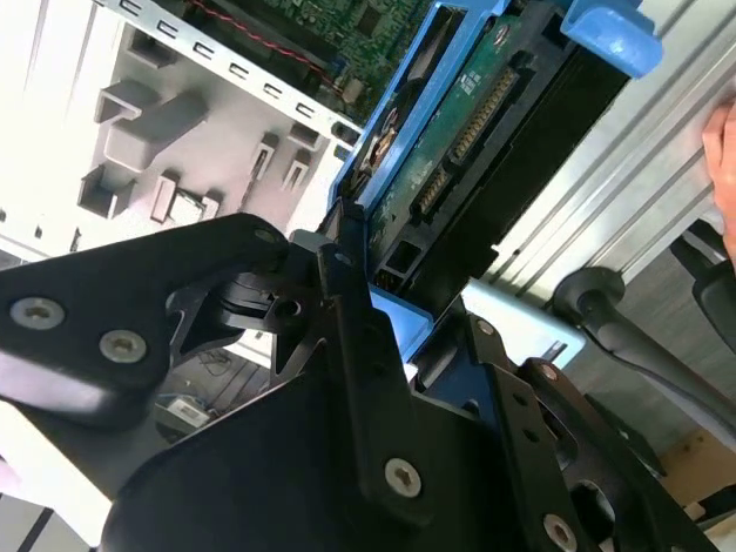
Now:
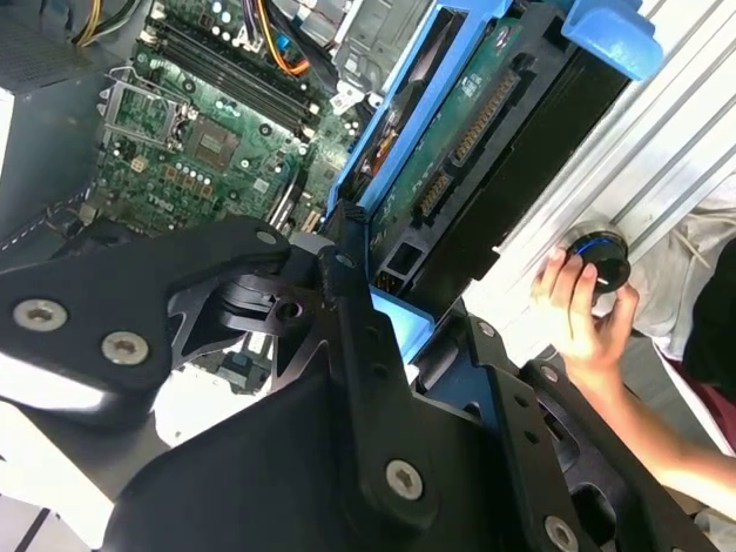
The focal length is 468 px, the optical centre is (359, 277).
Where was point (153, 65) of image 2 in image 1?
out of view
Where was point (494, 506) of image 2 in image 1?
on the gripper
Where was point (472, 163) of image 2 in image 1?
moved
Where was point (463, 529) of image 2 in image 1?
on the gripper
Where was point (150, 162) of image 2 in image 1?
out of view
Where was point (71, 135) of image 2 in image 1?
out of view
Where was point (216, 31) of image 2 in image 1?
out of view
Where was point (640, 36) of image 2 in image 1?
moved
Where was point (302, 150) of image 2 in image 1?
out of view
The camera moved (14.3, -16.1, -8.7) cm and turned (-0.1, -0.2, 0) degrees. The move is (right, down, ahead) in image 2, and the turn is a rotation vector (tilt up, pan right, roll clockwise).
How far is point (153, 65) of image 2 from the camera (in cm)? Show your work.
In image 1: out of view, so can't triangulate
Estimated depth: about 39.9 cm
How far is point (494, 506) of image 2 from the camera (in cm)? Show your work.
In image 1: it moves with the camera, so can't triangulate
Estimated depth: about 7.5 cm
